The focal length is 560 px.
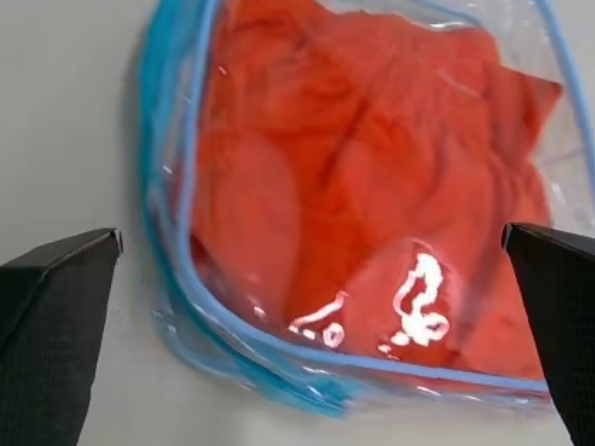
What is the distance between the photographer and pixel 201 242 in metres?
0.199

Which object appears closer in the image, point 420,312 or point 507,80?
point 420,312

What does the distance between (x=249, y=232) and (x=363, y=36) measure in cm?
12.7

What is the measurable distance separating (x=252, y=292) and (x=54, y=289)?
122 mm

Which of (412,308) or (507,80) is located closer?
(412,308)

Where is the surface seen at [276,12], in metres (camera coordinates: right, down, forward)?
(-0.010, -0.101, 0.265)

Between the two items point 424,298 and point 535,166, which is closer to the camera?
point 424,298

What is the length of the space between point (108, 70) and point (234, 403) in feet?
0.498

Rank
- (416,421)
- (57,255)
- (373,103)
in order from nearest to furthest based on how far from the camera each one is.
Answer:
(57,255) → (416,421) → (373,103)

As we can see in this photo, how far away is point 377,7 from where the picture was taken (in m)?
0.316

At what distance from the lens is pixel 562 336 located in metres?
0.085

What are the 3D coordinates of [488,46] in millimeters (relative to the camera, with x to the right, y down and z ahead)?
(101, -94, 293)

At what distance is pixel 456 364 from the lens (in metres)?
0.203

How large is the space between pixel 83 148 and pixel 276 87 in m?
0.084

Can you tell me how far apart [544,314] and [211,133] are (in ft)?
0.522

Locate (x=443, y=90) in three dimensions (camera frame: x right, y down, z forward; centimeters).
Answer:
(7.0, -6.4, 26.8)

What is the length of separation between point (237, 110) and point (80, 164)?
2.58 inches

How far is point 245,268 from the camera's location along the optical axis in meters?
0.198

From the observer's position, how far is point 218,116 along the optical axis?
228 mm

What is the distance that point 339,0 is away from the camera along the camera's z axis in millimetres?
310

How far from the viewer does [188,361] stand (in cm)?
18.7

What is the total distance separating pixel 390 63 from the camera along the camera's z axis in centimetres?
26.5

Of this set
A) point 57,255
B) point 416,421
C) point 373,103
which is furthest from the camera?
point 373,103
